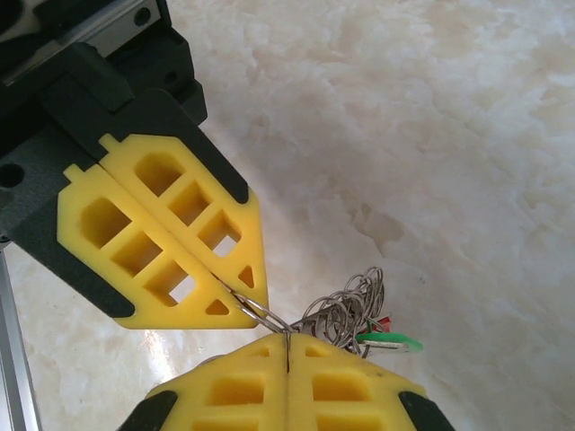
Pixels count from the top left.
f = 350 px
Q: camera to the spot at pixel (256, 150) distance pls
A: about 31.7 cm
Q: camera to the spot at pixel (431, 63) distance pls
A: about 32.3 cm
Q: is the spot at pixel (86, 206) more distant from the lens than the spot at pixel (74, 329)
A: no
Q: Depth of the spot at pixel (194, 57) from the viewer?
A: about 39.1 cm
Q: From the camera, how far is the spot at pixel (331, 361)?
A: about 7.4 cm
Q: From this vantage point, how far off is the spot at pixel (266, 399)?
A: about 6.2 cm
